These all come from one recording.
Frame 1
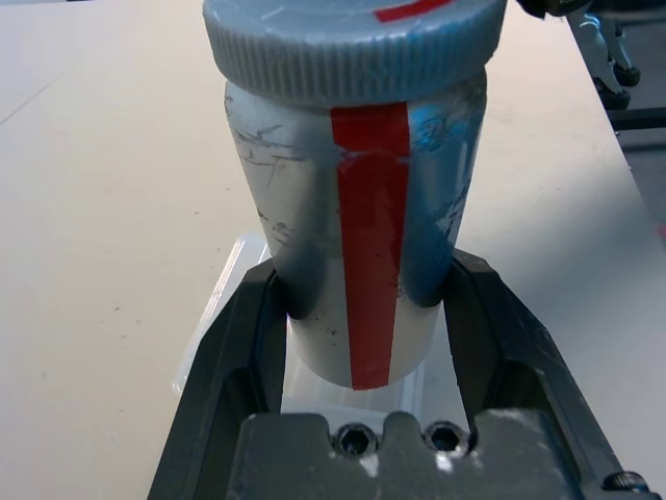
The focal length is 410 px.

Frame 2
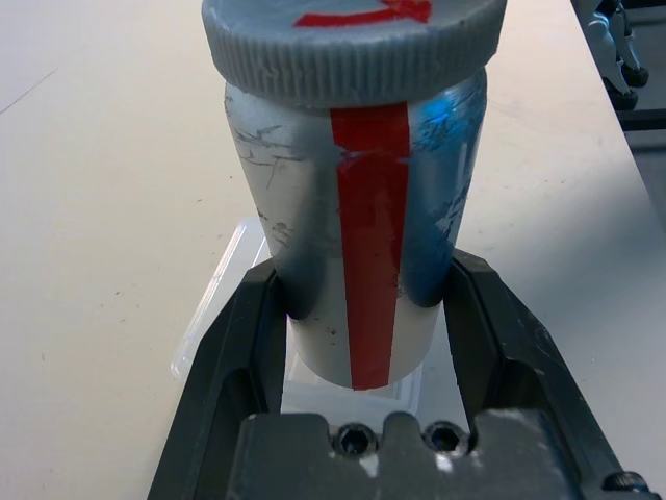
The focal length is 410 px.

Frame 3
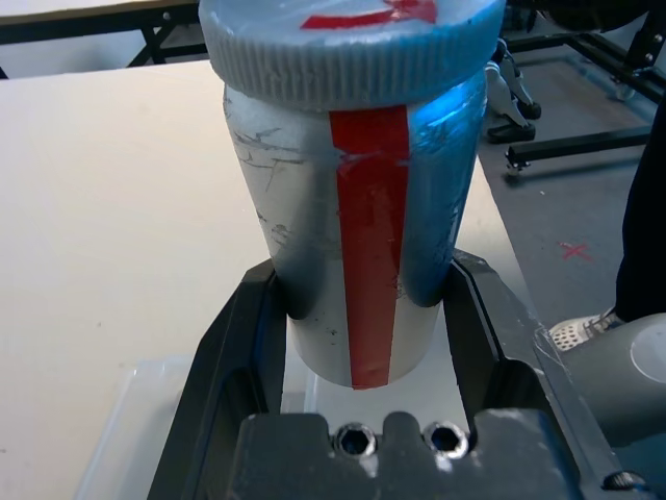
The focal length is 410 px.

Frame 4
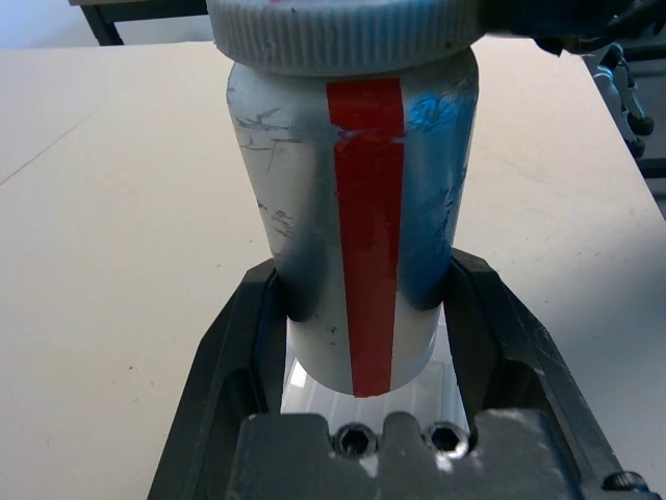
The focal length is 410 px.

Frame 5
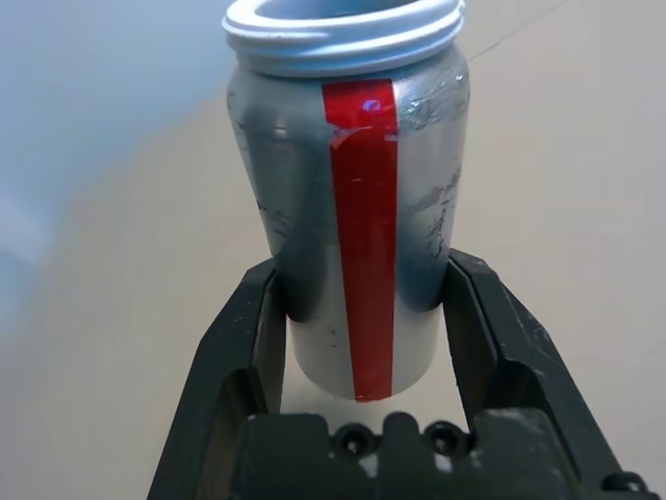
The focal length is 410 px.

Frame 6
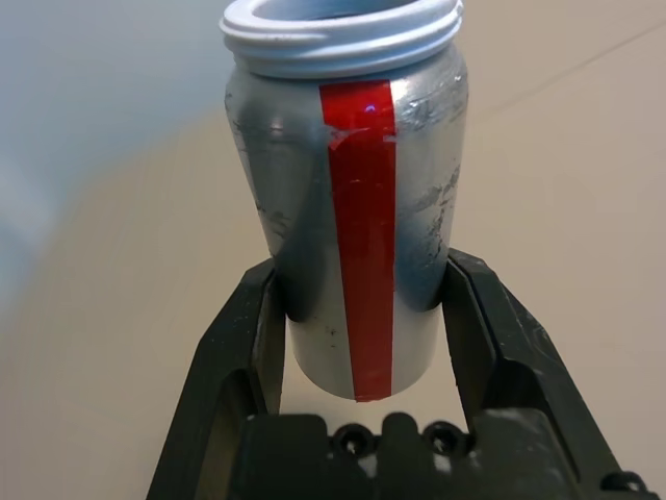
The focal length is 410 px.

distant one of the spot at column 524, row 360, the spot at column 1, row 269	The spot at column 1, row 269.
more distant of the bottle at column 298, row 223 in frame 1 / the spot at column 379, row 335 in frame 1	The spot at column 379, row 335 in frame 1.
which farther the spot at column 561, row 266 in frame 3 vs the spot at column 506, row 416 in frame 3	The spot at column 561, row 266 in frame 3.
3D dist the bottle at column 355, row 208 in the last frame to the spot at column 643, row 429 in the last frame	17 cm.
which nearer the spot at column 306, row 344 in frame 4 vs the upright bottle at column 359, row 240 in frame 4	The upright bottle at column 359, row 240 in frame 4.
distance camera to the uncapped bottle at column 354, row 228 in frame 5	8 cm.
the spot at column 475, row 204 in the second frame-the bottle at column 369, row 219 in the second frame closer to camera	The bottle at column 369, row 219 in the second frame.
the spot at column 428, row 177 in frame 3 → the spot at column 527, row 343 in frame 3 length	4 cm.
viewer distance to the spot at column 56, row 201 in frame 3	36 cm.
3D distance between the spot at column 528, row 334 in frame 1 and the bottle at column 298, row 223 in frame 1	5 cm.
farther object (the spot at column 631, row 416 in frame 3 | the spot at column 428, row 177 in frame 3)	The spot at column 631, row 416 in frame 3.
